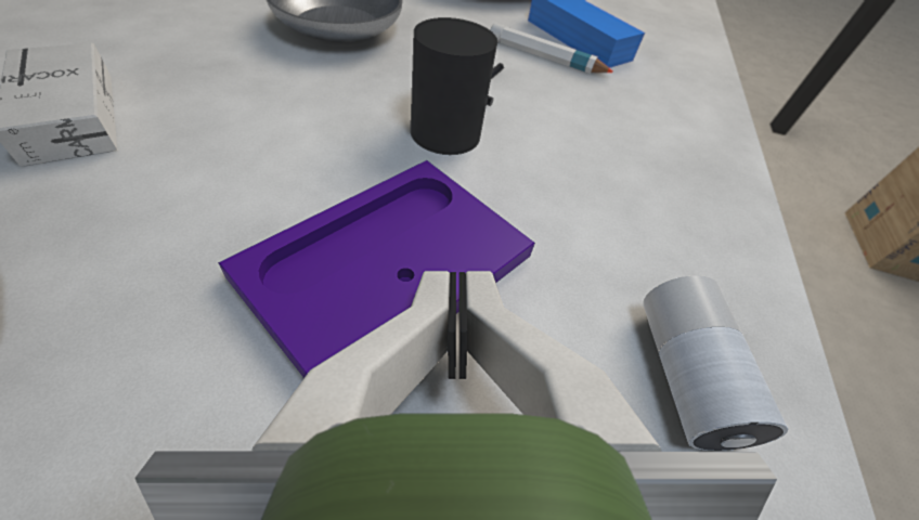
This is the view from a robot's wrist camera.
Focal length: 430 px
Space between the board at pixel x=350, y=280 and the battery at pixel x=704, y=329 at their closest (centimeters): 4.5 cm
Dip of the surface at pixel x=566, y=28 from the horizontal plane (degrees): 90°
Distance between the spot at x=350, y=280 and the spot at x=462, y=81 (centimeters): 10.0 cm
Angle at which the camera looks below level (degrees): 50°
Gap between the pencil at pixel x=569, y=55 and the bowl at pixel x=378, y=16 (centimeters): 6.2 cm
